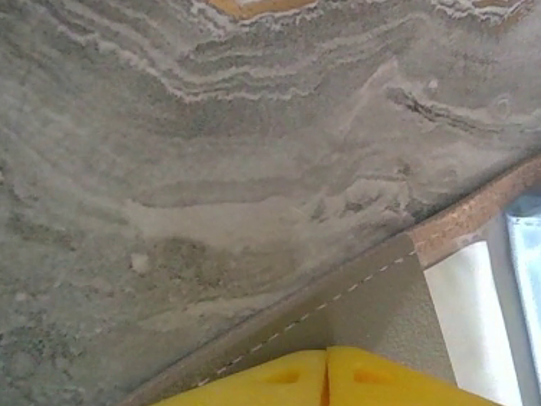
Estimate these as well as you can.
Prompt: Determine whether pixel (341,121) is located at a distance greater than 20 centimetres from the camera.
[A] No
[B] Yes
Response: A

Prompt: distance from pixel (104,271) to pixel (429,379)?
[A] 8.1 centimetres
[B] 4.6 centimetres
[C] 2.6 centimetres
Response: B

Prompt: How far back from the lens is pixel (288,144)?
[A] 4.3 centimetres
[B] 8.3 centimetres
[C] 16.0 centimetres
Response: B

